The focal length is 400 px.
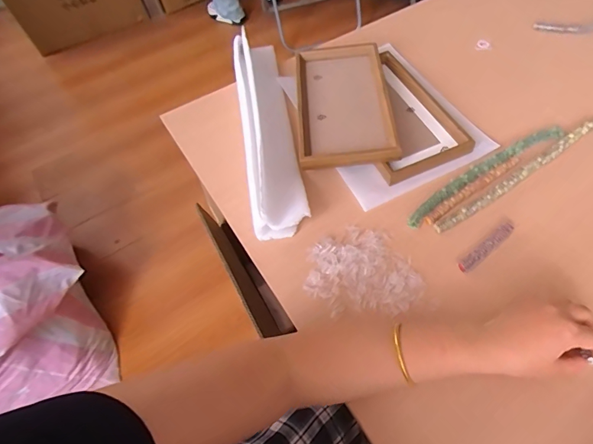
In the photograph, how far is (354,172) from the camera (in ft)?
1.938

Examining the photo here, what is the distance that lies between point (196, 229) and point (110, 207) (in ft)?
1.230

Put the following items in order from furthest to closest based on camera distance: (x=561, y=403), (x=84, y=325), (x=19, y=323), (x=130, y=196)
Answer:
(x=130, y=196), (x=84, y=325), (x=19, y=323), (x=561, y=403)

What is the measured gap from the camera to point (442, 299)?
472 millimetres

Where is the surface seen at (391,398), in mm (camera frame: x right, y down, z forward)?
(99, 184, 409)

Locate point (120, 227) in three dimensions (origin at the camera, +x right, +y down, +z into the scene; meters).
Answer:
(-0.629, 0.018, 1.530)

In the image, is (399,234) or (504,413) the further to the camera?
(399,234)

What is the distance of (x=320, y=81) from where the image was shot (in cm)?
67.6

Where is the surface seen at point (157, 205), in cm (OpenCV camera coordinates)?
(-51.6, -6.1, 157.9)

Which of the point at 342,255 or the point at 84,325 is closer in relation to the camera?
the point at 342,255

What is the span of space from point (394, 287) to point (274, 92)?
0.376 metres

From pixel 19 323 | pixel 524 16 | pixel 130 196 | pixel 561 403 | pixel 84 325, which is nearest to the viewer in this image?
pixel 561 403

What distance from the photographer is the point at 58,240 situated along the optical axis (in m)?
1.201

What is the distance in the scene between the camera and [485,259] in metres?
0.489

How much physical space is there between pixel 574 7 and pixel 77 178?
1.766m

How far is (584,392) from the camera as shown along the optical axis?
0.393 metres

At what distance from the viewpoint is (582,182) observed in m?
0.542

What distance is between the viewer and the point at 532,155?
563 millimetres

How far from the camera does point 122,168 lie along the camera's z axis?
174.0 centimetres

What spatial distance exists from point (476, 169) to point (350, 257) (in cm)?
23.3

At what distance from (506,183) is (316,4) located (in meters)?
1.868

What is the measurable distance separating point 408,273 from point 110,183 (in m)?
1.536

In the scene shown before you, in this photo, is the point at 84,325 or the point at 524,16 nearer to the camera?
the point at 524,16
